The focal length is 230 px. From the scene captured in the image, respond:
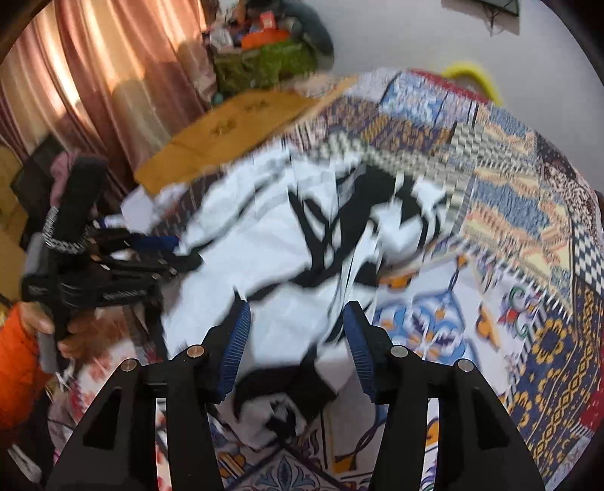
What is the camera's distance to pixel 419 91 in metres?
0.39

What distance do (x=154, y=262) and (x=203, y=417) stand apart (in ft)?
0.52

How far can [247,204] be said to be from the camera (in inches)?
9.10

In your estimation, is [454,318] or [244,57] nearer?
[454,318]

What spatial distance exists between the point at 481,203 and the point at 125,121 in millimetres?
1629

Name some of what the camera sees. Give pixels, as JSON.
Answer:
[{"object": "orange sleeve", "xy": [15, 363]}]

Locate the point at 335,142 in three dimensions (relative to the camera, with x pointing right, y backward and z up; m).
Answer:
(0.072, -0.385, 0.196)

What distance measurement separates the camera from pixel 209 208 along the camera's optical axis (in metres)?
0.24

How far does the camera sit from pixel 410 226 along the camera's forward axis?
0.515 ft

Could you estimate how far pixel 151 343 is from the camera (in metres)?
0.17

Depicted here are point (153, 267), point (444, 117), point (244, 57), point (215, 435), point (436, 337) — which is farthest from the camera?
point (244, 57)

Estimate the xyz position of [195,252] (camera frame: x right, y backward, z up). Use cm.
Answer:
(-10.3, -22.5, -0.2)

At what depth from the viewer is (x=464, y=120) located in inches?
13.12

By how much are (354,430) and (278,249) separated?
0.457 feet

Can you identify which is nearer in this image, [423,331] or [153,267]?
[423,331]

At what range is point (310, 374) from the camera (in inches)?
4.40

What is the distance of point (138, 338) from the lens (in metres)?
0.18

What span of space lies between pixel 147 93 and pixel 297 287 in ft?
5.22
